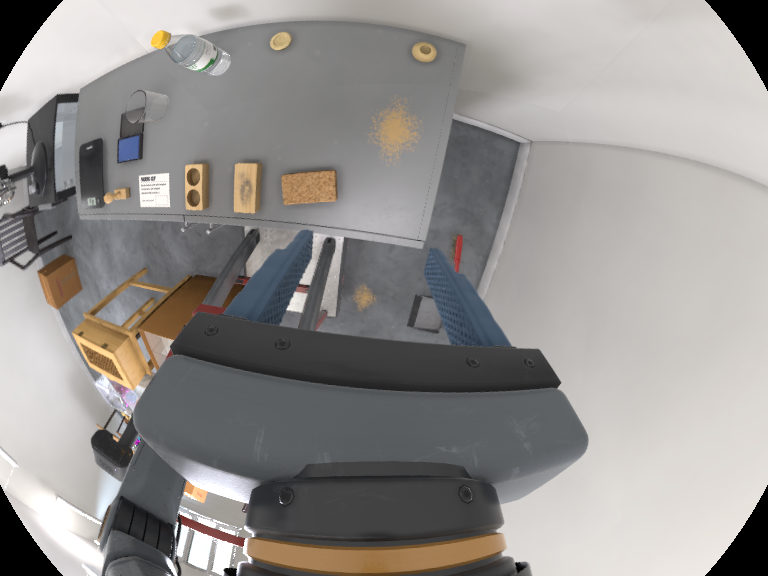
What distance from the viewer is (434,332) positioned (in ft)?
5.425

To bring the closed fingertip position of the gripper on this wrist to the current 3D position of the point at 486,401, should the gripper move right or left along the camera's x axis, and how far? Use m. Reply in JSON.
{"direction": "right", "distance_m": 0.039}

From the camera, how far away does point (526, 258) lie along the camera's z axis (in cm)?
109.9

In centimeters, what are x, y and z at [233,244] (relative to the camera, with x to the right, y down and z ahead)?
(-89.0, -25.7, 134.7)

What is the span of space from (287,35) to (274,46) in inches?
1.38

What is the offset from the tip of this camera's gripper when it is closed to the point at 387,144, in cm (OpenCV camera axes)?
(1.8, -25.5, 25.5)

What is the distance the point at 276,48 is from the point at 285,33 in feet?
0.129

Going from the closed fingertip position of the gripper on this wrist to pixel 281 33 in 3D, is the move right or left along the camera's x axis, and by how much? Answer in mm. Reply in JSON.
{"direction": "left", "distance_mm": 197}

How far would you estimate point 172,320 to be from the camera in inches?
39.62

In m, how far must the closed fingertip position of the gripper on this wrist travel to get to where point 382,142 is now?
0.361

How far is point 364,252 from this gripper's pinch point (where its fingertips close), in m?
1.225

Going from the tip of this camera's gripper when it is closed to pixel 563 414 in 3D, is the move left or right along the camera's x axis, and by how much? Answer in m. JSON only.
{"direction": "right", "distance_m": 0.065}

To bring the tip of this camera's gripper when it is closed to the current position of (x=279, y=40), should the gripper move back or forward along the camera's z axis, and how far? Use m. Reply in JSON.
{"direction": "forward", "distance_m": 0.121}

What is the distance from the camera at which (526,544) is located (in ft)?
1.850

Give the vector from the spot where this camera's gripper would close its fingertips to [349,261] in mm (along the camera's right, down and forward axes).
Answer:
(-182, -119, 1231)

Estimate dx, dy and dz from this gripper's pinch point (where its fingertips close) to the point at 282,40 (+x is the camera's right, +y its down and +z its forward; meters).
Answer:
(-0.195, -0.475, 0.122)

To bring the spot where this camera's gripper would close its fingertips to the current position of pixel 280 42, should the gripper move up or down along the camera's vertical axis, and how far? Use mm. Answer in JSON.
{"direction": "up", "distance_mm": 471}

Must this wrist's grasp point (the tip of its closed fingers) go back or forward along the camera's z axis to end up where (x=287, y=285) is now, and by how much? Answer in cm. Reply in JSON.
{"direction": "back", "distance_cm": 7.0}

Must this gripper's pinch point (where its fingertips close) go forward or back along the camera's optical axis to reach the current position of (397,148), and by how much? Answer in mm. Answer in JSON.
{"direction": "forward", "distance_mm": 260}

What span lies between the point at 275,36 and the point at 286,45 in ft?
0.127
